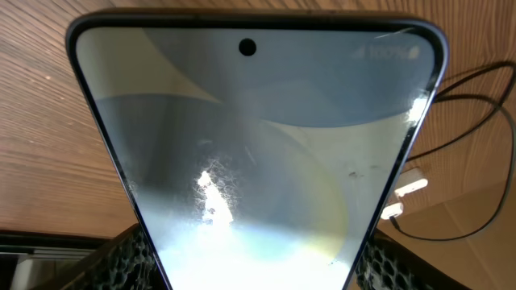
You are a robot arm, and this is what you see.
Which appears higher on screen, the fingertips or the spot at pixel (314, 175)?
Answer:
The spot at pixel (314, 175)
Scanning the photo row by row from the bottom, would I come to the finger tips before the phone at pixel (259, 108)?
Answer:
Yes
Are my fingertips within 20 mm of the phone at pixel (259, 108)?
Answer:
No
